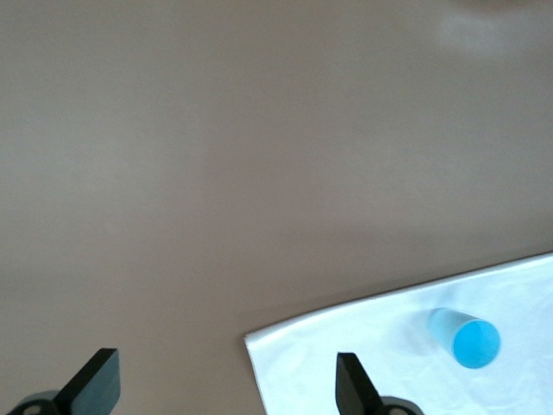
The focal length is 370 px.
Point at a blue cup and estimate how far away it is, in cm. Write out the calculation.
Pixel: (464, 335)
Edges: (455, 359), (470, 316)
Span in the image = √((470 - 455)² + (359 - 316)²) = 46 px
Actual span ≈ 6.5 cm
Distance from the camera = focal length · actual span / span in the image = 370 · 6.5 / 46 = 52.3 cm
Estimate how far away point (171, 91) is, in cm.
55.1
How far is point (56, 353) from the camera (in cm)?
58.3
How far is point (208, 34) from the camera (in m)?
0.545
